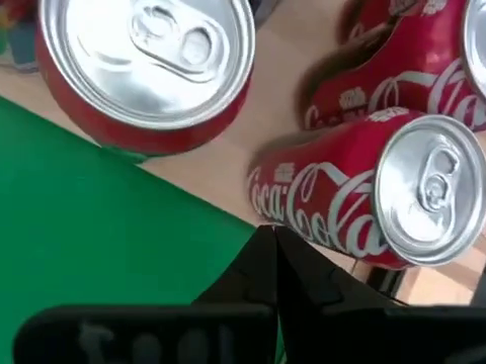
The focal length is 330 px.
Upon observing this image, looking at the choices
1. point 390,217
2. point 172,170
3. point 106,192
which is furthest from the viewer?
point 106,192

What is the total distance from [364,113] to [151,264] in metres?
0.178

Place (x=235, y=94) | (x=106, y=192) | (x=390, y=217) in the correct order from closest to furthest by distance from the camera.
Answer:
1. (x=235, y=94)
2. (x=390, y=217)
3. (x=106, y=192)

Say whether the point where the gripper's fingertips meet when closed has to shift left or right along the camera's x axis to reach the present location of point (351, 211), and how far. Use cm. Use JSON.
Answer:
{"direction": "right", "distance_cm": 3.0}

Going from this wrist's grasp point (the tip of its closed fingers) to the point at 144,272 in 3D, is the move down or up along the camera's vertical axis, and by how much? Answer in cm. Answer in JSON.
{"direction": "down", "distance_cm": 4.7}

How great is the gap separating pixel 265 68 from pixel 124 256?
0.539ft

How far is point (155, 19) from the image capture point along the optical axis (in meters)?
0.079

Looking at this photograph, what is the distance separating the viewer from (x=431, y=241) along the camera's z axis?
12.1 cm

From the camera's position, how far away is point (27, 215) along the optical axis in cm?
21.6

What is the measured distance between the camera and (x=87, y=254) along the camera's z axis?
228 millimetres

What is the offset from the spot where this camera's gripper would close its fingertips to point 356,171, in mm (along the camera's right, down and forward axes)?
(31, -23, 13)

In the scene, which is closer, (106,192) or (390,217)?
(390,217)

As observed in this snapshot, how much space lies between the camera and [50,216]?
221mm

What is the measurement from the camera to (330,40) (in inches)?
9.14

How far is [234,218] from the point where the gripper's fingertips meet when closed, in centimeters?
15.3

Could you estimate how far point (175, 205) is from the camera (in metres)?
0.248

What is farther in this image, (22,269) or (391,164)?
(22,269)

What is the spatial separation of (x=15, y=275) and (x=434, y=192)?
9.72 inches

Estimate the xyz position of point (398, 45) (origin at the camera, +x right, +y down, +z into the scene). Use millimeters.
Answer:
(65, -57, 137)

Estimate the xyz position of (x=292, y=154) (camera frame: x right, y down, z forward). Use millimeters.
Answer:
(25, -14, 171)

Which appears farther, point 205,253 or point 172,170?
point 205,253

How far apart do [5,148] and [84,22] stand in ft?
0.595

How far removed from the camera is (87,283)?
0.747 feet

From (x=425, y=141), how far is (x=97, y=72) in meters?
0.112

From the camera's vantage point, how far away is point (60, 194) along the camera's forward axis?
223 mm

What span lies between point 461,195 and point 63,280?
237 millimetres

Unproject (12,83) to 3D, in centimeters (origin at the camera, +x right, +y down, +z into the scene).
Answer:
(-12.3, -5.3, 17.4)
